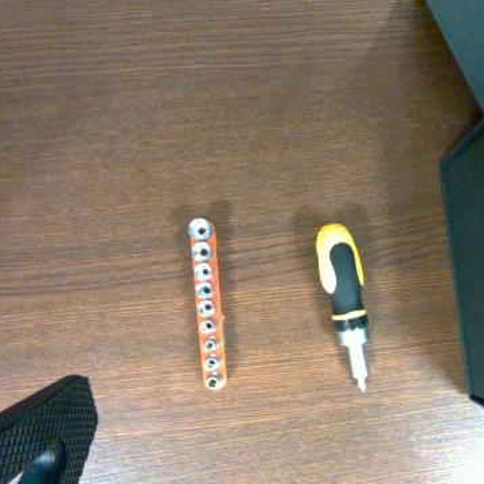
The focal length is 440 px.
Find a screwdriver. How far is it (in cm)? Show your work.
Location: (339, 264)
Edges: (331, 223), (364, 389)
Span in pixels = sqrt((364 - 331)**2 + (389 - 223)**2) = 169 px
Physical span ~ 12.2 cm
Depth = focal length * physical span / span in pixels = 440 * 12.2 / 169 = 31.8 cm
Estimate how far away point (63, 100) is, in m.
0.34
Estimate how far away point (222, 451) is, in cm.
30.9
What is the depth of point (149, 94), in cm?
34.2
